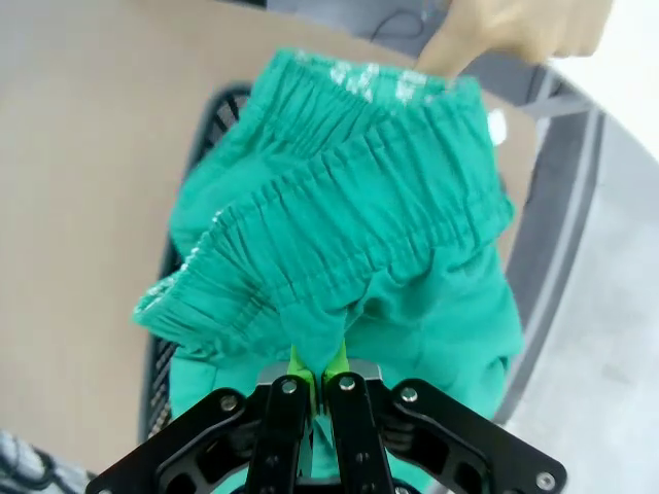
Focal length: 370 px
depth to point column 528, row 290:
144.3 cm.
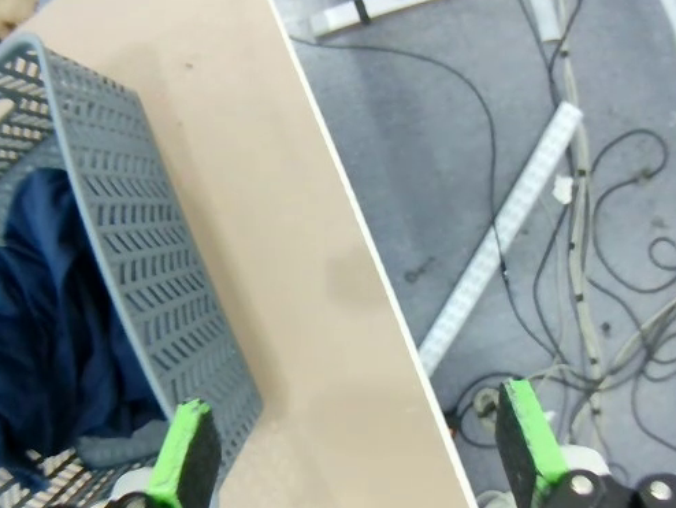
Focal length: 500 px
depth to point column 117, row 225:
25.4 cm.
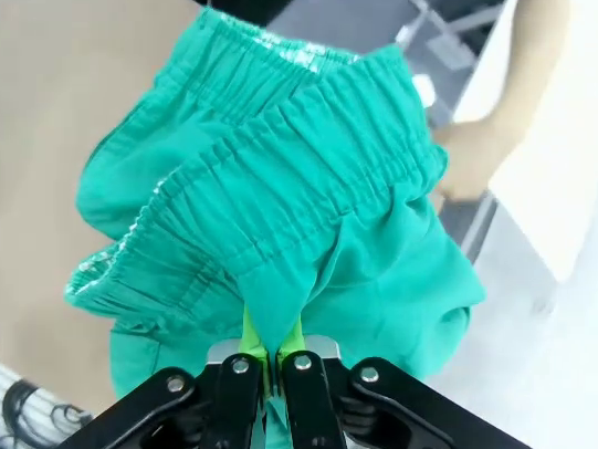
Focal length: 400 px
depth to point column 496, row 216:
191.6 cm.
